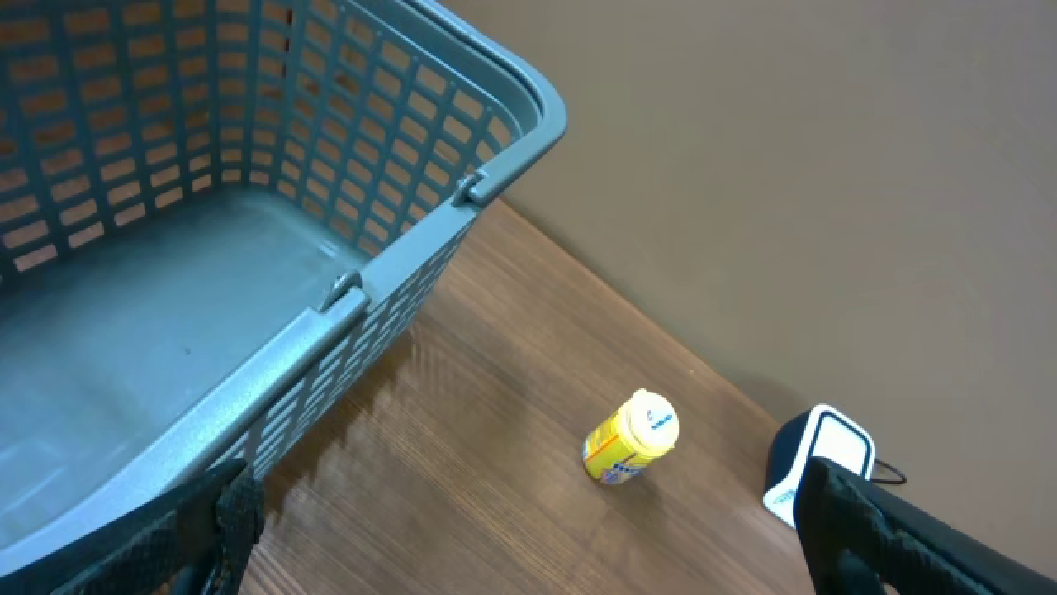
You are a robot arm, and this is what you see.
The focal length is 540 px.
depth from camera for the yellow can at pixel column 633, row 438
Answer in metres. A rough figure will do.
0.47 metres

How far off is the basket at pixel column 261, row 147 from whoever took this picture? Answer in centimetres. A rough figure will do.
51 centimetres

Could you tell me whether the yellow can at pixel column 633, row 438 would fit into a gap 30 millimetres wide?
no

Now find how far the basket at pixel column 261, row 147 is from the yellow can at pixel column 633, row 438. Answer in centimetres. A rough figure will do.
44 centimetres

